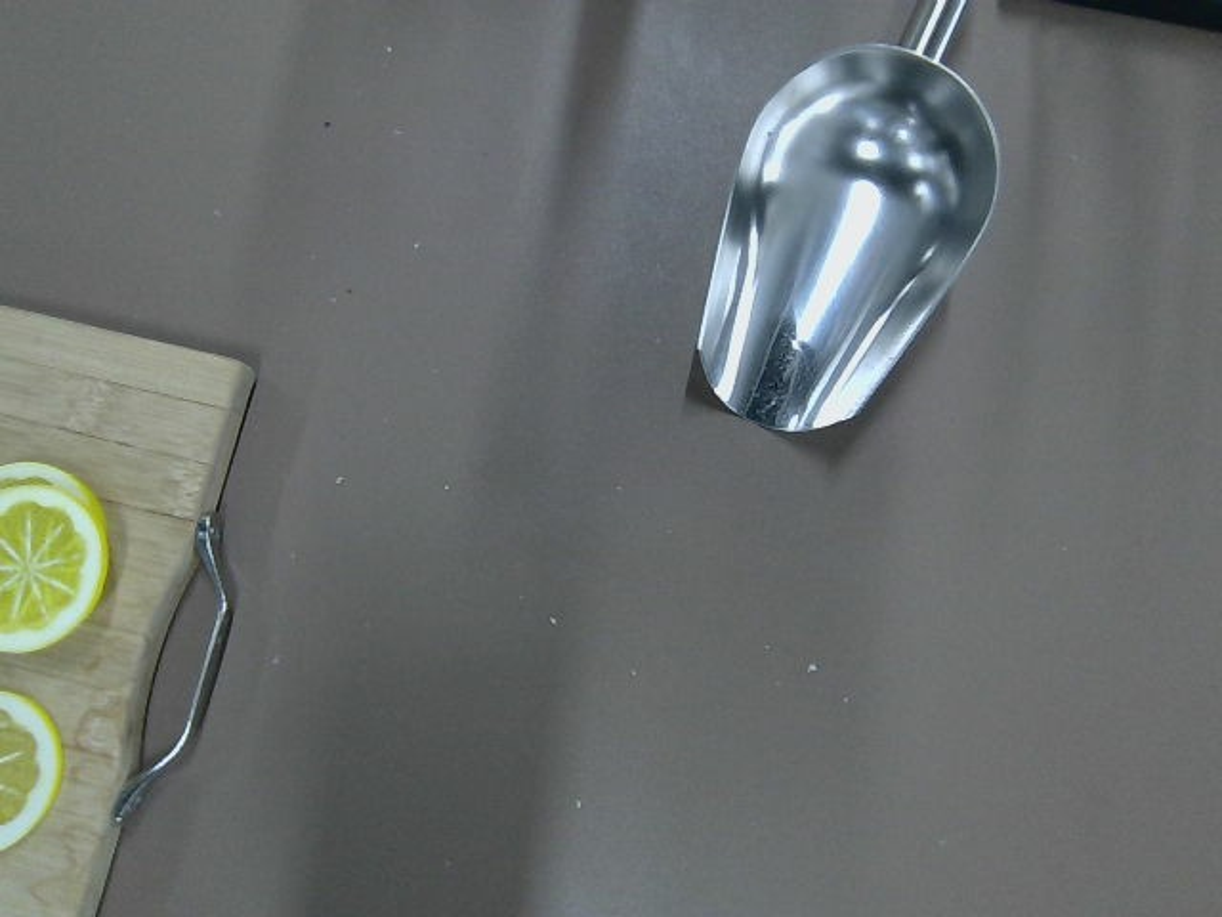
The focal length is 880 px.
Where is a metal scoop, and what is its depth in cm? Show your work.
Pixel: (850, 241)
Edge pixels: (739, 164), (968, 255)
Size in the image = √((968 − 739)² + (255 − 164)²) = 246 px
Physical size ≈ 9.4 cm
Depth = focal length × physical size / size in the image = 880 × 9.4 / 246 = 33.6 cm
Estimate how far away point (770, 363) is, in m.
0.345
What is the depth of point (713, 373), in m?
0.348
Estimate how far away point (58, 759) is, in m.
0.321
